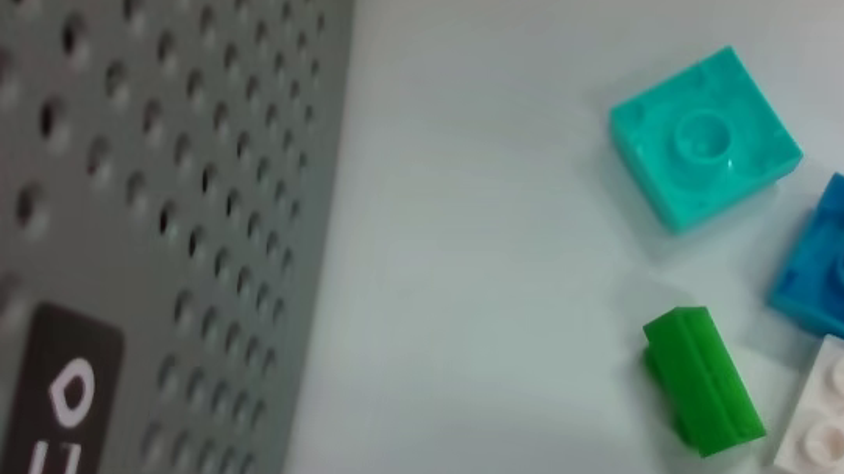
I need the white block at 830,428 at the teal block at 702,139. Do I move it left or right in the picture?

Left.

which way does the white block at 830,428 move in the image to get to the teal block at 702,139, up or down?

Up.

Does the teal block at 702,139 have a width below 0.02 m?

No.

